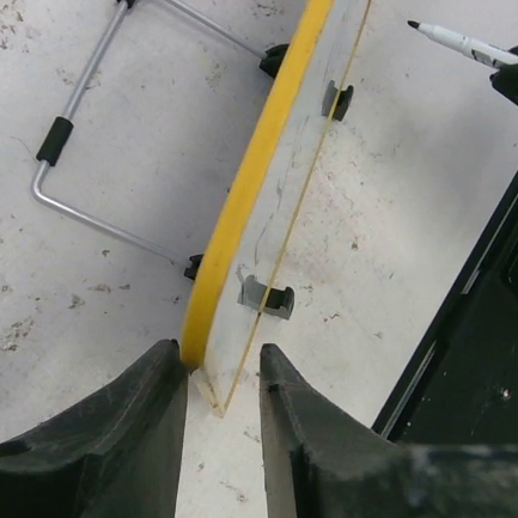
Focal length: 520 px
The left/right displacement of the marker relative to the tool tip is 14.1 cm right.
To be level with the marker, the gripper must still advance 20.5 cm.
